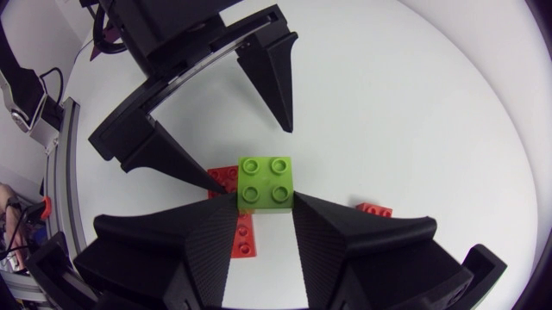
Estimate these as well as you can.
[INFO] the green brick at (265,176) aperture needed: 30 millimetres
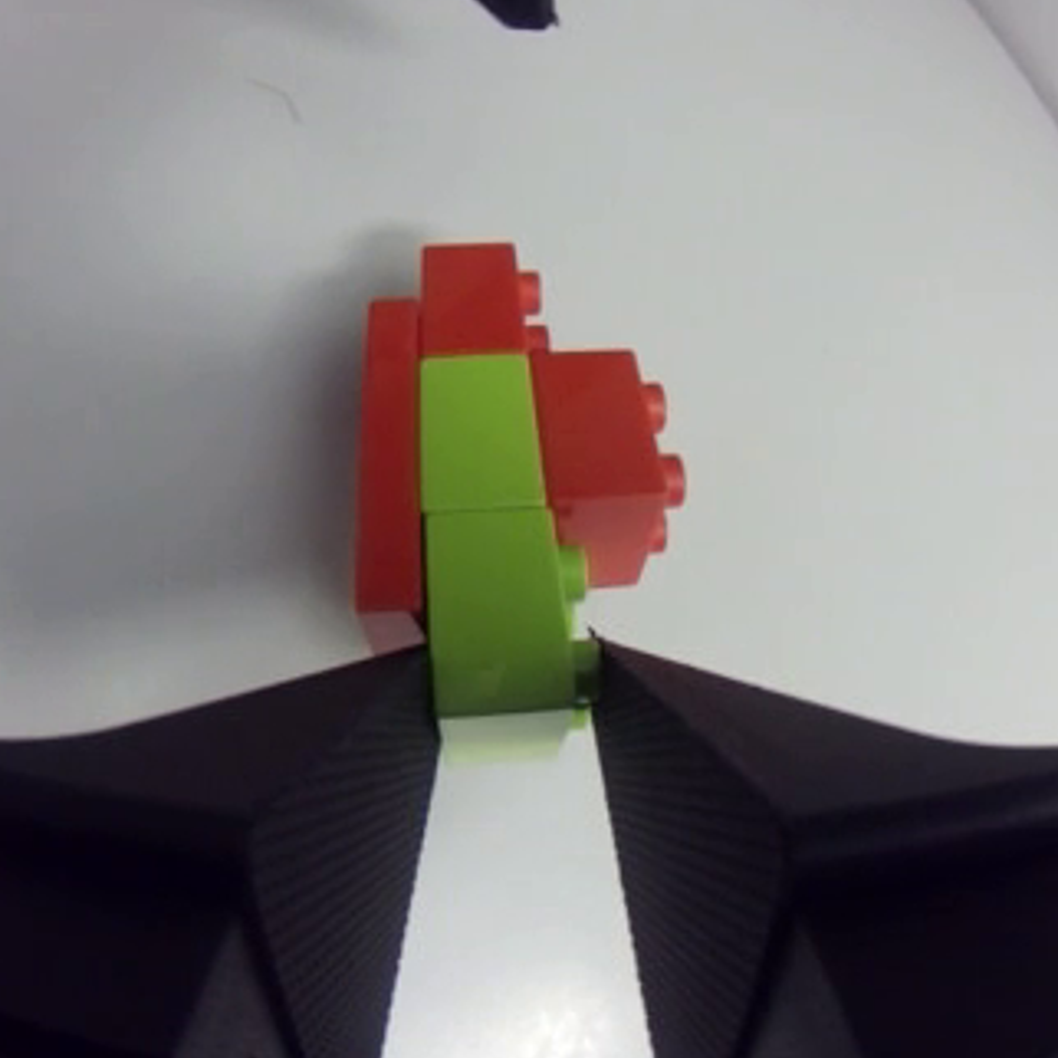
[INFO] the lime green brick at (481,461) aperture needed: 20 millimetres
